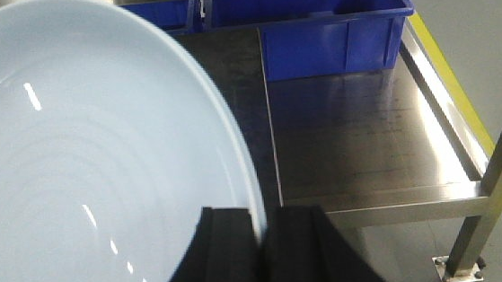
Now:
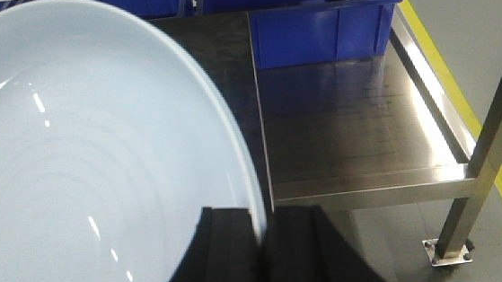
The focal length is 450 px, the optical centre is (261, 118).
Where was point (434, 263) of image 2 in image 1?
[444, 281]
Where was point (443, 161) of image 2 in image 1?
[454, 178]
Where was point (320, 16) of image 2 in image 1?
[329, 29]
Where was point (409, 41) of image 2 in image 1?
[419, 54]
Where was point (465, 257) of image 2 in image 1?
[476, 275]
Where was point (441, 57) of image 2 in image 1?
[450, 69]
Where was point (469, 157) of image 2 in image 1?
[482, 175]
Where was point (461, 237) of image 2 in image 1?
[472, 255]
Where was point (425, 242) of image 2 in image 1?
[435, 260]
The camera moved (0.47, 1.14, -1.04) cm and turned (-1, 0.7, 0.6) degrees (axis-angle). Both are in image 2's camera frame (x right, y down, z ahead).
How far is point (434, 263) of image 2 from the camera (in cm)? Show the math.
Same point in image 1: (444, 281)
Lens distortion: small
Corrected for the turn = (444, 281) rotated by (1, -0.7, -0.6) degrees = (438, 270)
Parallax in y = 270 - 263 = 7 px, too small to triangulate
Estimated depth: about 105.4 cm
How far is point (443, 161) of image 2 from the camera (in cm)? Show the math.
Same point in image 1: (454, 178)
Lens distortion: small
Corrected for the turn = (454, 178) rotated by (1, -0.7, -0.6) degrees = (448, 168)
Parallax in y = 168 - 161 = 7 px, too small to triangulate
Estimated depth: about 87.7 cm
